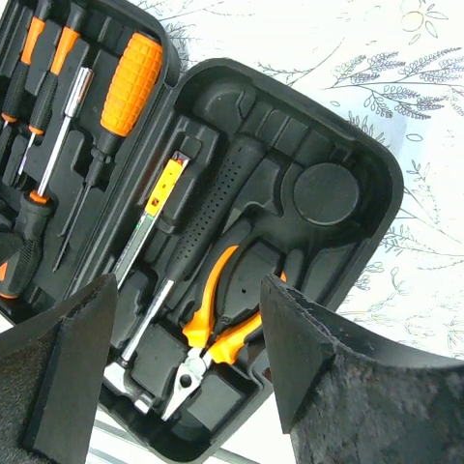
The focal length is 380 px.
Q1. Interpolating halfway from the fat orange-handled driver @ (130, 82) toward the hammer @ (210, 213), is the new point to the right or left of where you started?
A1. Right

Q2. Counting pixel rows from the top of the image, which of the hammer @ (210, 213) or the fat orange-handled driver @ (130, 82) has the lower row index?
A2. The fat orange-handled driver

Q3. Tracing a straight line with your finger from the fat orange-handled driver @ (130, 82) toward the hammer @ (210, 213), do you move right or left?
A3. Right

Q4. If you cropped rows off the top of the photo one at a time, which of the fat orange-handled driver @ (130, 82) or the hammer @ (210, 213) would disappear first?
A4. The fat orange-handled driver

